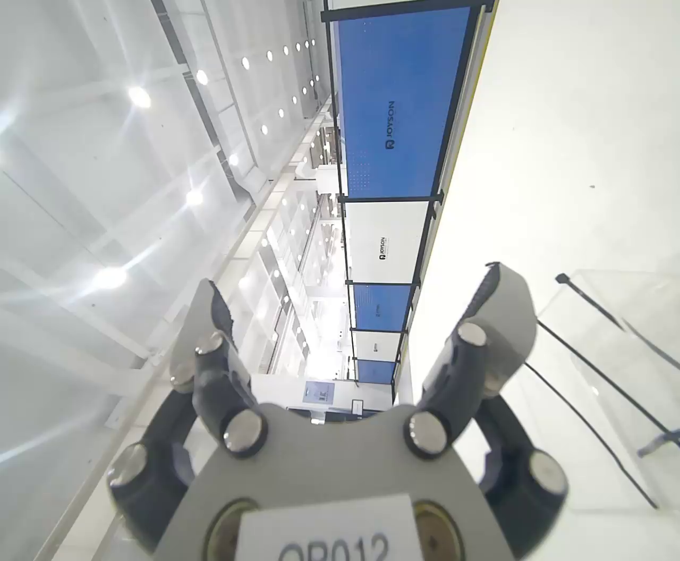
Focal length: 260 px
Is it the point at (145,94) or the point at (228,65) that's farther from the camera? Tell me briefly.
It would be the point at (228,65).
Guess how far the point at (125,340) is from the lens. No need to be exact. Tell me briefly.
I'd estimate 3.8 m.
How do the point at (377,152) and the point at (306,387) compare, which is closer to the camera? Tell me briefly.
Pretty sure it's the point at (377,152).
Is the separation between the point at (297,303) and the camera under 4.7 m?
no
